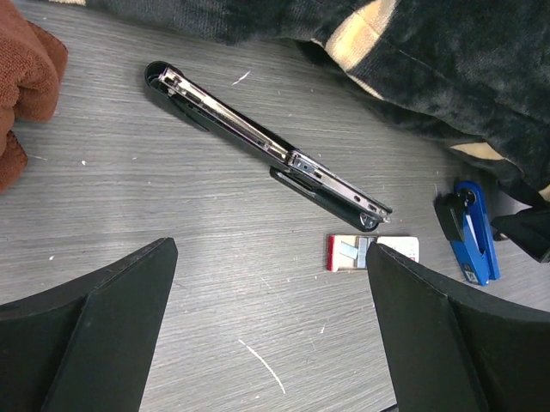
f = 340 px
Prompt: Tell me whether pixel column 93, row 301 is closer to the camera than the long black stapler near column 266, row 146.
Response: Yes

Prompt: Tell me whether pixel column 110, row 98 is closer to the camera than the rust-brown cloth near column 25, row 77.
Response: No

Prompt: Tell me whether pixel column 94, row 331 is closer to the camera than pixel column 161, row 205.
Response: Yes

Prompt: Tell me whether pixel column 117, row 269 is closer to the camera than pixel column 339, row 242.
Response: Yes

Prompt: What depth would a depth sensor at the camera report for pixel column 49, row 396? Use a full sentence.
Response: Pixel column 49, row 396 appears at a camera distance of 2.7 inches.

